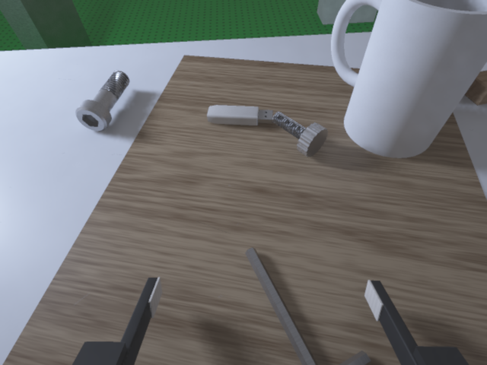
**Before grasping the bolt seen at column 103, row 103, should you move the gripper right? (yes/no)**
no

**How far into the scene is the hex key, counting from the camera? In m, please. Use a full sentence.**
The estimated depth of the hex key from the camera is 0.145 m.

**If the end effector travels 0.3 m straight along where it's pointed, does it stop short of the bolt seen at column 103, row 103? (yes/no)**
no

**What forward advance puts the fingertips level with the bolt seen at column 307, row 136? In m, please. Use a full sentence.**
Depth-wise, along the approach, the bolt seen at column 307, row 136 lies in front of the fingers by 0.085 m.

**What's nearer the fingertips, the USB stick or the surface at column 138, row 103? Use a full sentence.**
For the USB stick versus the surface at column 138, row 103, the item nearer the tool tip is the USB stick.

